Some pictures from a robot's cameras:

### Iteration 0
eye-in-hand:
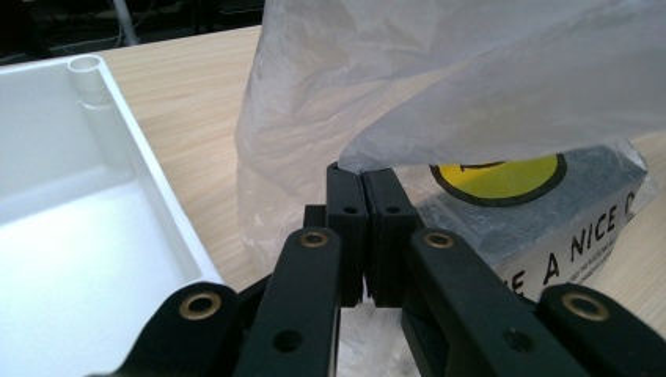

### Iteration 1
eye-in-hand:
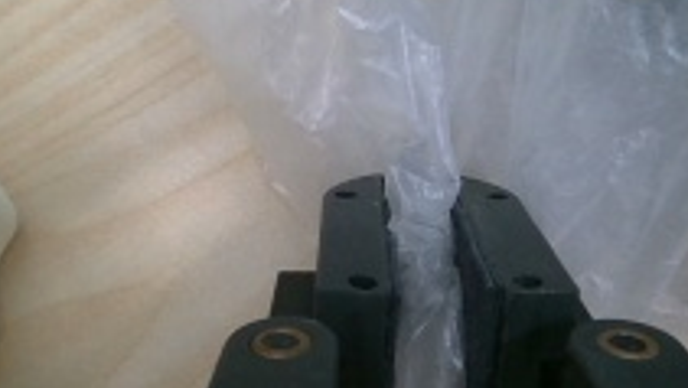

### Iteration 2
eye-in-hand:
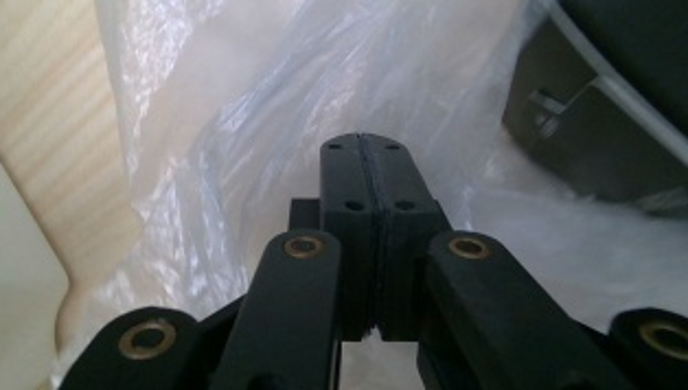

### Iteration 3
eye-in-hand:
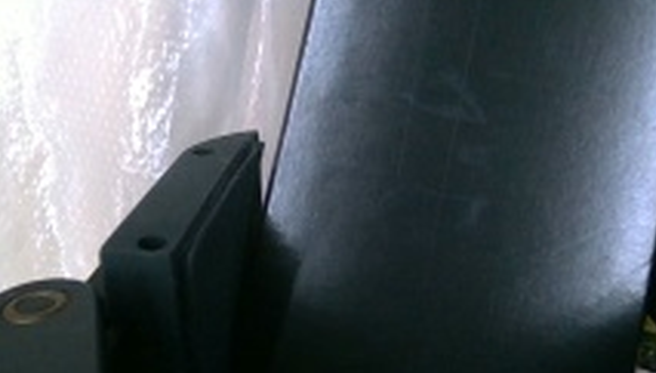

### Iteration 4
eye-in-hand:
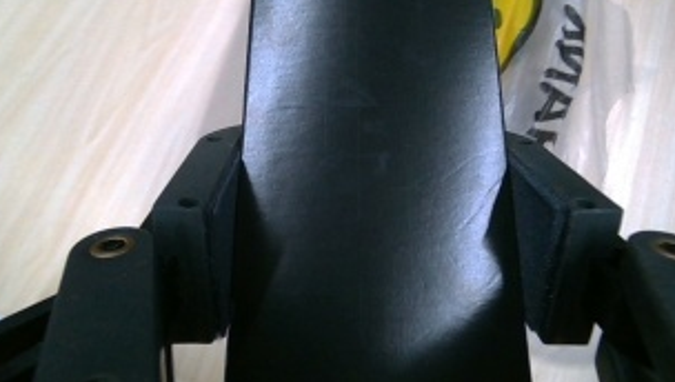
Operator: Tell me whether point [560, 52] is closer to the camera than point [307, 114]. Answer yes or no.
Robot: no
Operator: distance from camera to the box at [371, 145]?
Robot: 96 millimetres
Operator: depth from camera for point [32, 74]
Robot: 326 millimetres
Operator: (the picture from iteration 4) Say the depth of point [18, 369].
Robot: 67 millimetres
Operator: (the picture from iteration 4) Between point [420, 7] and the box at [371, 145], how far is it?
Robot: 35 millimetres
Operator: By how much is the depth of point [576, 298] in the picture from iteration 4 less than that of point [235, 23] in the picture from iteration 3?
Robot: 61 millimetres
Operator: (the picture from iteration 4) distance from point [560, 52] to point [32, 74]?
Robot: 341 millimetres
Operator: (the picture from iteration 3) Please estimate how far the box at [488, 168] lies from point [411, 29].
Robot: 23 millimetres
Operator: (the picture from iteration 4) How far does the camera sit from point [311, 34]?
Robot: 103 millimetres
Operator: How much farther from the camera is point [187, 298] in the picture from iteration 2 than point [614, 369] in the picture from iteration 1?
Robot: 44 millimetres
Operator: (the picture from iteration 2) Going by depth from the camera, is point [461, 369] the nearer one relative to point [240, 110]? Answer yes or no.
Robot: yes
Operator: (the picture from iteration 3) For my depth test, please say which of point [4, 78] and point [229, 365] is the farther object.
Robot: point [4, 78]
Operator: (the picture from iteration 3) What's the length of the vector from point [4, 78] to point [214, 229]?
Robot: 90 millimetres
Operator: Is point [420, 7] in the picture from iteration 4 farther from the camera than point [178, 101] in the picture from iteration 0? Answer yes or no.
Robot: no
